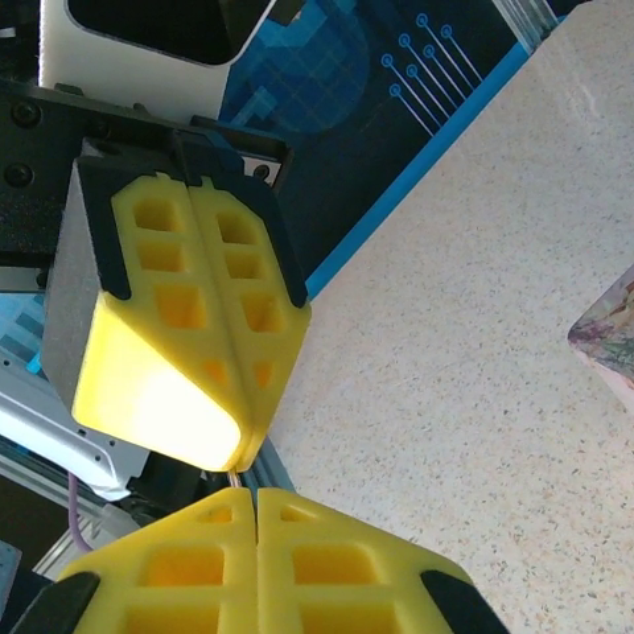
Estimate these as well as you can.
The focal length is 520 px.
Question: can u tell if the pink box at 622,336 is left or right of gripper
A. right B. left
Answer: A

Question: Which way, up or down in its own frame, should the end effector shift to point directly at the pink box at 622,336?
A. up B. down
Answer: B

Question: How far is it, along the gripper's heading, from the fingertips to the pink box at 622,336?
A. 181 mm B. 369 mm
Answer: A

